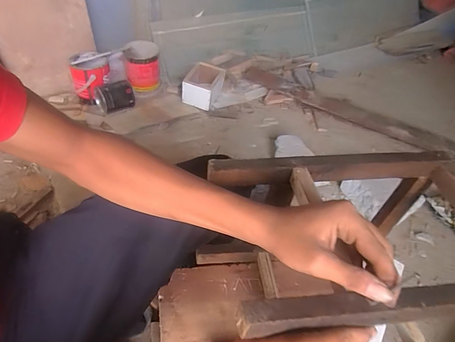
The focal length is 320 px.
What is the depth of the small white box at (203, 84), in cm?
133.9
